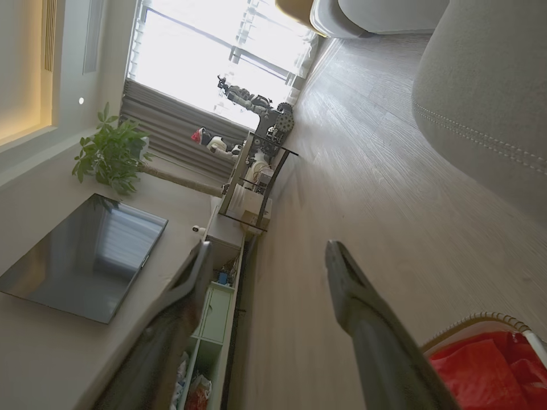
point (x=7, y=137) camera range = 264 centimetres.
dark screen (x, y) = (x=85, y=256)
